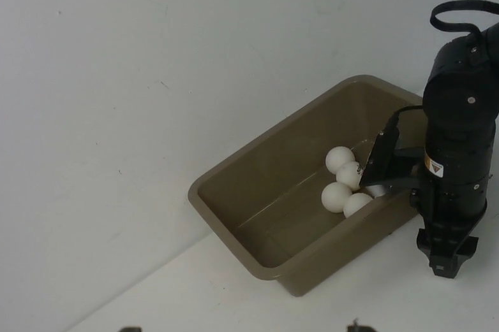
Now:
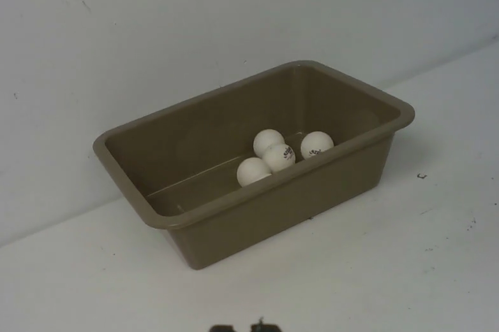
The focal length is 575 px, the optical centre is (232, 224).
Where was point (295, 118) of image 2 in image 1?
[359, 129]
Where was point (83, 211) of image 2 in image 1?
[184, 247]
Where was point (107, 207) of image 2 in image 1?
[204, 242]
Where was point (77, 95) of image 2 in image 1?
[166, 157]
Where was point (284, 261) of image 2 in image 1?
[373, 281]
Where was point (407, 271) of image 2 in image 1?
[487, 280]
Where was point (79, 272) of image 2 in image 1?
[197, 309]
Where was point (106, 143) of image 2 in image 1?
[198, 192]
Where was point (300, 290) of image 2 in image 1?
[393, 309]
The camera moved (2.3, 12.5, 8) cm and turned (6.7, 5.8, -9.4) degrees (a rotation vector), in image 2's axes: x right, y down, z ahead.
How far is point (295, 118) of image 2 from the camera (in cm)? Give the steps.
In image 1: (359, 129)
Lens distortion: small
Without the rotation = (359, 129) rotated by (-6.7, -5.8, 9.4) degrees = (306, 215)
Disparity in y = 215 - 118 = 97 px
Pixels from centre = 215 - 224 = -9 px
Depth = (focal length * move down - pixels from centre * move ahead) / disparity = (575 * 12.5 - (-9) * 8) / 97 = (7187.5 - (-72)) / 97 = 7259.5 / 97 = 74.8 cm
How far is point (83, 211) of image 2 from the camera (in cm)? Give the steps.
In image 1: (184, 247)
Lens distortion: small
Without the rotation = (184, 247) rotated by (-6.7, -5.8, 9.4) degrees = (115, 302)
Disparity in y = 302 - 211 = 91 px
Pixels from centre = 302 - 224 = 78 px
Depth = (focal length * move down - pixels from centre * move ahead) / disparity = (575 * 12.5 - 78 * 8) / 91 = (7187.5 - 624) / 91 = 6563.5 / 91 = 72.1 cm
